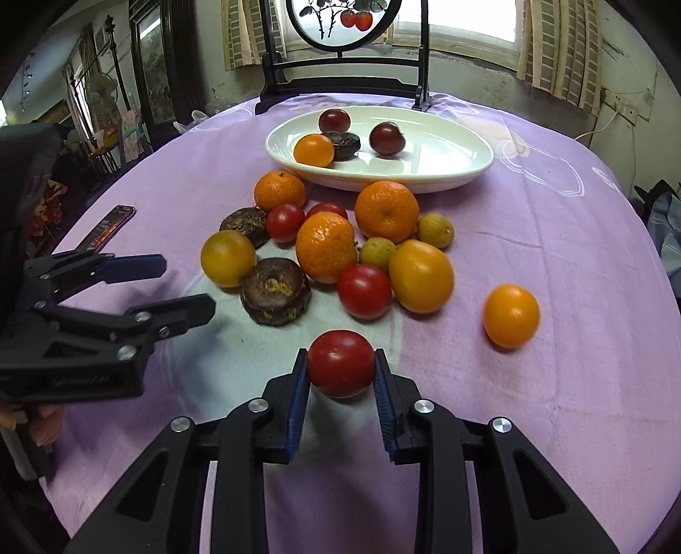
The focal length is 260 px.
Which should a helper touch first if told to work through the objects from left to right in this photo, the dark brown fruit located at <275, 291> or the dark red fruit located at <386, 139>?
the dark brown fruit
When the small orange fruit located at <386, 208> is pulled away from the dark brown fruit located at <275, 291>, which side of the small orange fruit located at <386, 208> goes last, left or right?
left
